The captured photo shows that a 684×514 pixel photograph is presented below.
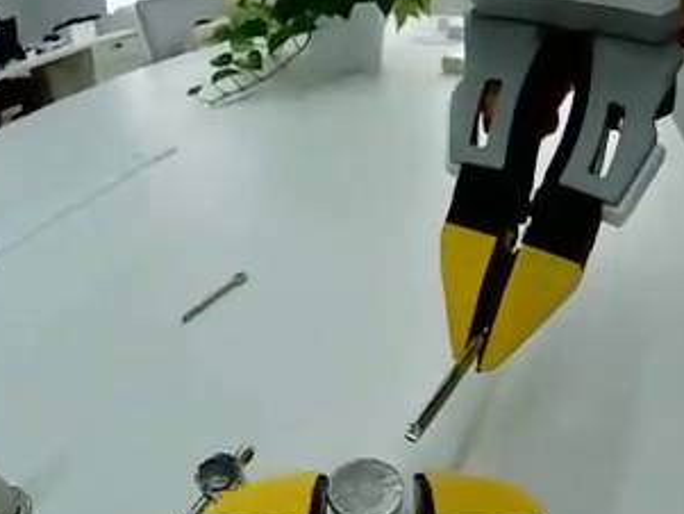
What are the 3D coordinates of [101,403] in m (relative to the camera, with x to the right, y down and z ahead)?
(-0.125, 0.075, 0.217)

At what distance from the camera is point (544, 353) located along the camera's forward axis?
0.232 metres

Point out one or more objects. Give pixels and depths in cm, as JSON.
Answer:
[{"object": "white power strip", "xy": [60, 208], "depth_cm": 42.0}]

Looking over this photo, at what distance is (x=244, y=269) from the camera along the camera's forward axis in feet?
1.023

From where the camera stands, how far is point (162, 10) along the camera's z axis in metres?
1.422

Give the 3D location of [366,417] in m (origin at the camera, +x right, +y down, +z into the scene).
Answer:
(0.011, 0.072, 0.208)

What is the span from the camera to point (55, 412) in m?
0.211

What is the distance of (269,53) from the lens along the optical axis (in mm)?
718

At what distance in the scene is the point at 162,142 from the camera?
1.820 feet

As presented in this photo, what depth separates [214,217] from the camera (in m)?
0.377

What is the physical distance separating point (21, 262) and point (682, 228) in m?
0.556

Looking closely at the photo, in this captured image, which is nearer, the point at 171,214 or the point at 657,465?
the point at 657,465

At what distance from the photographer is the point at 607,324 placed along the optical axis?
246 mm

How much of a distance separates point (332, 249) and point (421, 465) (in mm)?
173

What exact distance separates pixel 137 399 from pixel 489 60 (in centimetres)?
22.1

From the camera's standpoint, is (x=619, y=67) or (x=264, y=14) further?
(x=264, y=14)

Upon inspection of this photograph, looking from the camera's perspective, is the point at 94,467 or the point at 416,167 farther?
the point at 416,167

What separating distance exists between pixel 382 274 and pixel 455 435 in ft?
0.414
